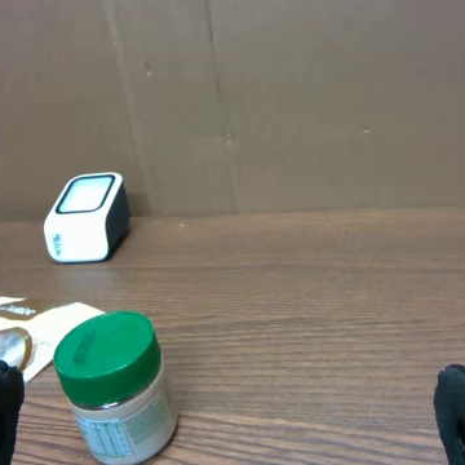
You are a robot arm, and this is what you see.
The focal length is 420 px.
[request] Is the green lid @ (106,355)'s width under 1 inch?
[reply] No
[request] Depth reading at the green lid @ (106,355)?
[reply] ~10.4 inches
